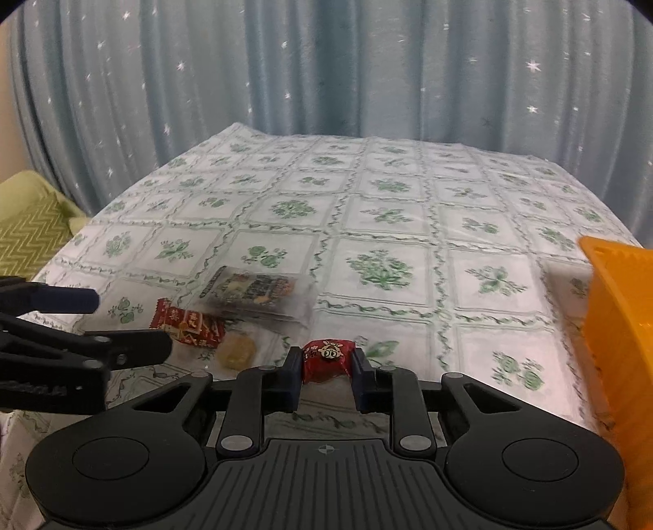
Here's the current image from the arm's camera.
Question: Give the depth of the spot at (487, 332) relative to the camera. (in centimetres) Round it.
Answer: Around 19 cm.

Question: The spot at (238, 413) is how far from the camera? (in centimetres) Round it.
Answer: Around 7 cm.

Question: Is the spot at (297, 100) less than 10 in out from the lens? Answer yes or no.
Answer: No.

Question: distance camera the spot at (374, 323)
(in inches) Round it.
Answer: Around 8 in.

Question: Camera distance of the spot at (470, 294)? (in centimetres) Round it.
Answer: Around 22 cm.

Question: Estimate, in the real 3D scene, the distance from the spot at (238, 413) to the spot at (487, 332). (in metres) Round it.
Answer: Around 0.18 m.

